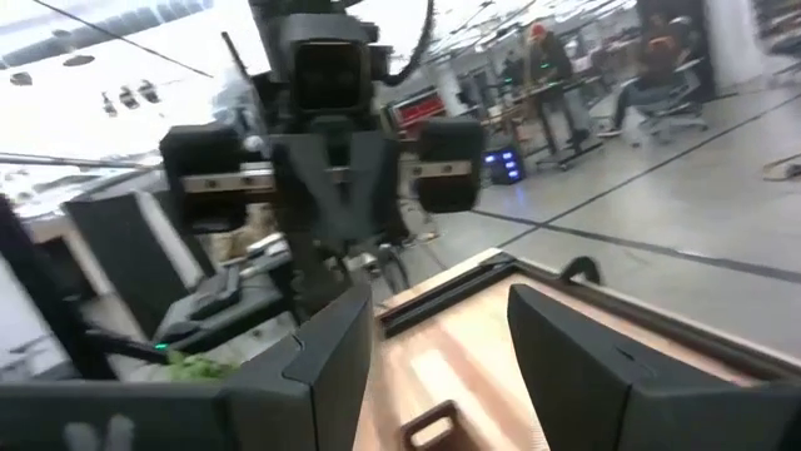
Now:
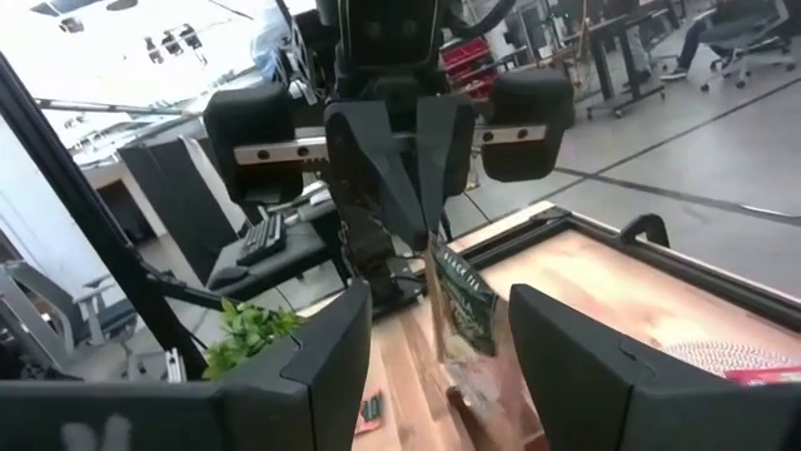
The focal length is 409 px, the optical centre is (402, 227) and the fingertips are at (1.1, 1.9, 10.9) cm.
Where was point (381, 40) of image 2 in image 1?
[321, 88]
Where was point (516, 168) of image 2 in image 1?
[444, 200]
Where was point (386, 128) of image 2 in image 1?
[323, 159]
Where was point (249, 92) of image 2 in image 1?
[201, 127]
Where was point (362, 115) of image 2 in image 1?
[300, 146]
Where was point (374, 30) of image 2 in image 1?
[316, 80]
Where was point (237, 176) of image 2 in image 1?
[184, 204]
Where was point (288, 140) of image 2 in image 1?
[236, 171]
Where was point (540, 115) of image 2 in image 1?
[464, 154]
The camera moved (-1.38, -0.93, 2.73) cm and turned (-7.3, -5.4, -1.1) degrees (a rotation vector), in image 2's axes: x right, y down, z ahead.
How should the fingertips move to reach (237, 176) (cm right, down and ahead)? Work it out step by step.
Match in image 1: (184, 204)
Lens distortion: too large to triangulate
Estimated depth ≈ 21.7 cm
Right of the camera = (x − centre x) × depth / focal length = (237 − 402) × 21.7 / 409 = -8.8 cm
Down from the camera = (y − centre y) × depth / focal length = (176 − 227) × 21.7 / 409 = -2.7 cm
From the fingertips = (right, down, depth) − fingertips = (-8.8, -2.7, 21.7) − (1.1, 1.9, 10.9) = (-9.9, -4.6, 10.8) cm
Would closing now pinch that exact spot? no
